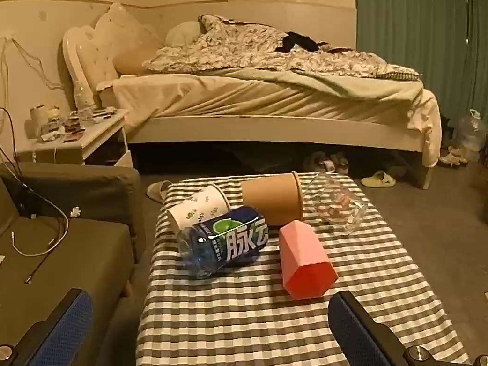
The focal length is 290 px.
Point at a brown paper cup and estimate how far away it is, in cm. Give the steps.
Pixel: (276, 197)
Edges: (248, 205), (302, 196)
Apparent size = sqrt((302 - 248)^2 + (205 - 196)^2) = 55 px
Real size ≈ 8.1 cm
Distance from the camera = focal length * real size / apparent size = 290 * 8.1 / 55 = 42.7 cm
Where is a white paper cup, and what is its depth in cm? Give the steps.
Pixel: (208, 203)
Edges: (170, 225), (224, 195)
Apparent size = sqrt((224 - 170)^2 + (225 - 195)^2) = 62 px
Real size ≈ 9.0 cm
Distance from the camera = focal length * real size / apparent size = 290 * 9.0 / 62 = 42.1 cm
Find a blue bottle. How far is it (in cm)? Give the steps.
Pixel: (234, 237)
Edges: (215, 218), (233, 264)
Apparent size = sqrt((233 - 215)^2 + (264 - 218)^2) = 49 px
Real size ≈ 6.3 cm
Distance from the camera = focal length * real size / apparent size = 290 * 6.3 / 49 = 37.3 cm
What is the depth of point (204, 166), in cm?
178.5
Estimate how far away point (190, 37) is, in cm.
168.6
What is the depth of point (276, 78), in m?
1.30
